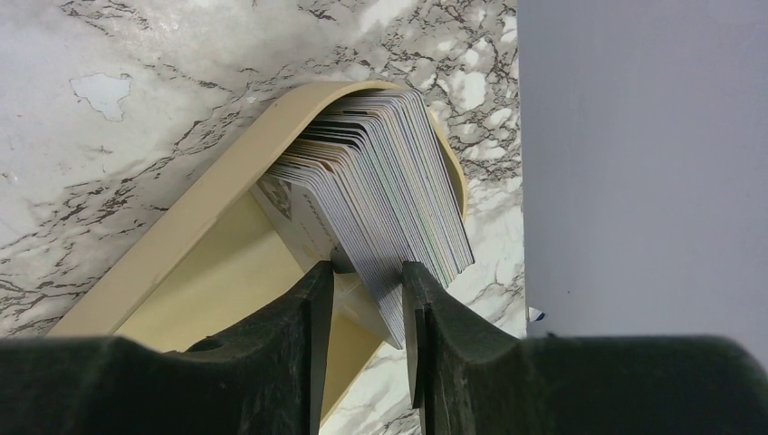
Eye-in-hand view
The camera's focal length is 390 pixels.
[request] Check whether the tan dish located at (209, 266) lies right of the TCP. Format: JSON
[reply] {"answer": false}
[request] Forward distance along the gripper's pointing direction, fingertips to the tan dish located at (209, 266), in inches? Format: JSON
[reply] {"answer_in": 0.4}
